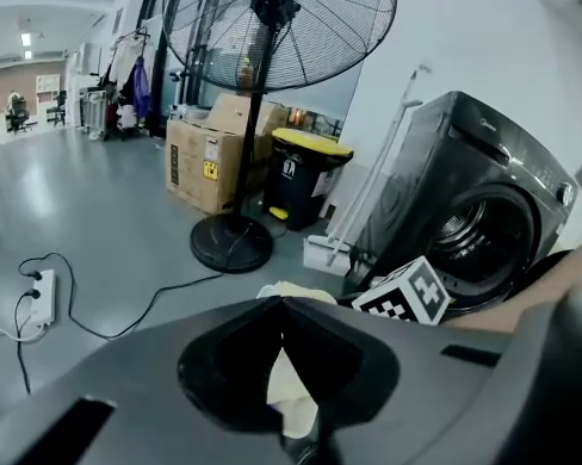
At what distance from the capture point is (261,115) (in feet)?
3.28

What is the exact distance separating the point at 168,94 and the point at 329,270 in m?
2.82

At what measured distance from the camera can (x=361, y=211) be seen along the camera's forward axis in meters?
1.04

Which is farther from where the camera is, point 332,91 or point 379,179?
point 332,91

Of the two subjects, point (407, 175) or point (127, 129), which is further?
point (127, 129)

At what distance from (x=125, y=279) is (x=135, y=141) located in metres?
2.32

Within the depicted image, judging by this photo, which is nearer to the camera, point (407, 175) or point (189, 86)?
point (407, 175)

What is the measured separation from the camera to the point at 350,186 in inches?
44.81

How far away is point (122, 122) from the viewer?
147.1 centimetres

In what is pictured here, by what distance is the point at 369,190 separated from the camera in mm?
688

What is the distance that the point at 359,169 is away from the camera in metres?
1.05

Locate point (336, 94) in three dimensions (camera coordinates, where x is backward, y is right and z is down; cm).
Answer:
(-119.0, 39.4, -109.9)

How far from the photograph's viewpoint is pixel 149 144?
170.5 centimetres

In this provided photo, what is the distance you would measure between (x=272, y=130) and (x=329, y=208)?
684 mm

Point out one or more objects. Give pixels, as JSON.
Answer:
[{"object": "dark grey washing machine", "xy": [446, 179]}]

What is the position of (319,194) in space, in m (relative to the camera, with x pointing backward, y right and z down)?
(-1.053, 0.169, -0.222)

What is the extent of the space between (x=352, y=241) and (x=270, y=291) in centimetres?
76.3

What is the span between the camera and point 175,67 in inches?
56.14
